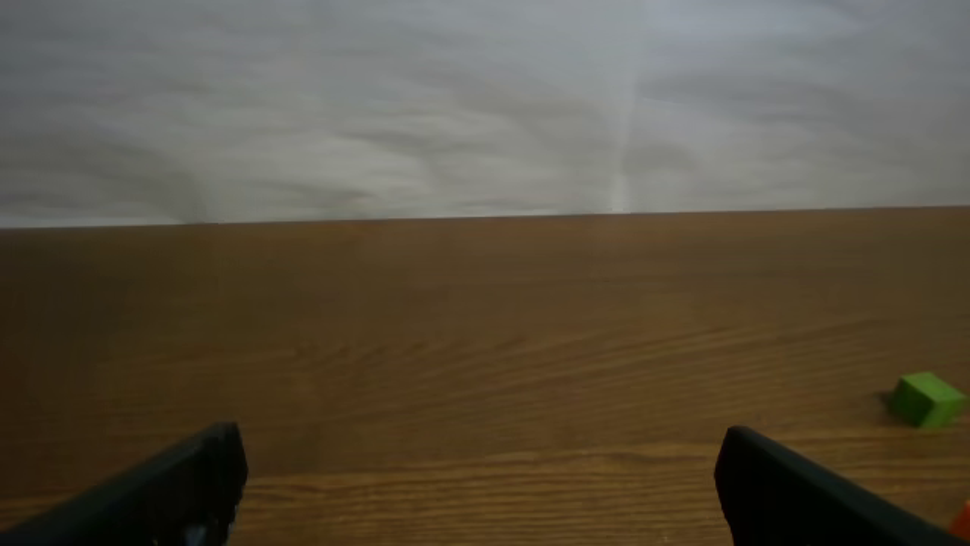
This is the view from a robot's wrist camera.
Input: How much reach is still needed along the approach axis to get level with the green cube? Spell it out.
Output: twenty-one centimetres
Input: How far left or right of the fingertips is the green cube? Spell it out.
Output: right: thirty centimetres
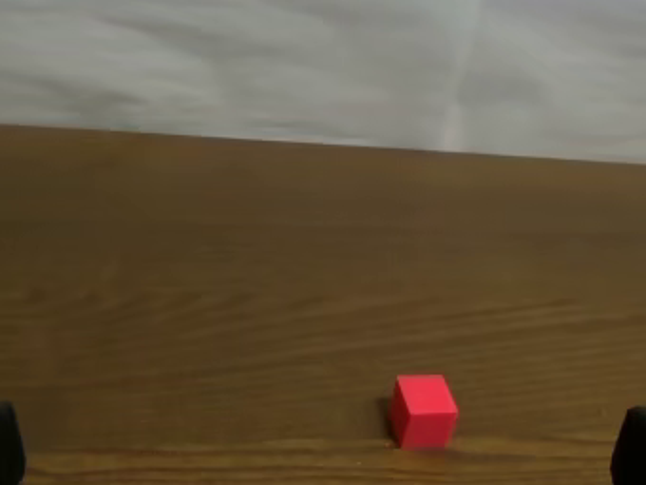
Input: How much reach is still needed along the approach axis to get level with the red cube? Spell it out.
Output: seventeen centimetres
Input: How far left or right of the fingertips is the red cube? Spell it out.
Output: right: five centimetres
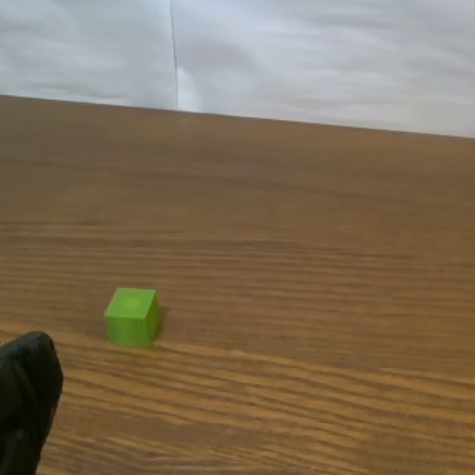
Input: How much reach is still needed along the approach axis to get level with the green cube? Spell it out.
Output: seventeen centimetres
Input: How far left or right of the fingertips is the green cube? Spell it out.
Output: left: eleven centimetres
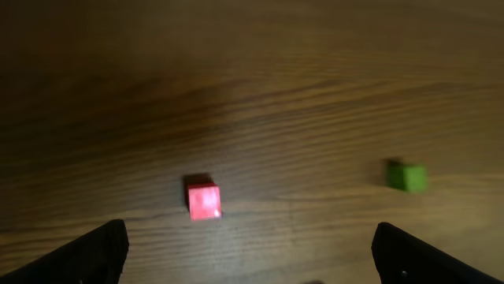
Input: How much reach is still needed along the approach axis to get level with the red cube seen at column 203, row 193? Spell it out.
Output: eleven centimetres
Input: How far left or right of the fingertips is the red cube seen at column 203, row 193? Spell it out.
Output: left: five centimetres
